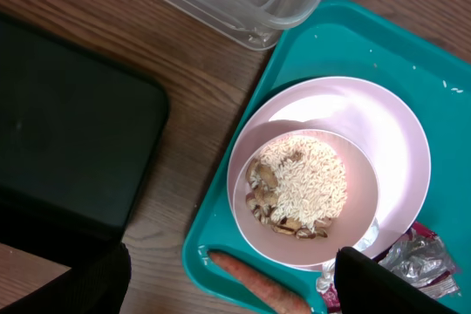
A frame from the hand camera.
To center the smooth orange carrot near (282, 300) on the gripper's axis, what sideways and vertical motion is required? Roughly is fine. Move 0.05 m to the right and 0.18 m down.
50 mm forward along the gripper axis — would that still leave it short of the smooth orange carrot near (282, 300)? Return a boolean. true
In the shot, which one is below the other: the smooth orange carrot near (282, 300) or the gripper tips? The smooth orange carrot near (282, 300) appears below the gripper tips in the shot.
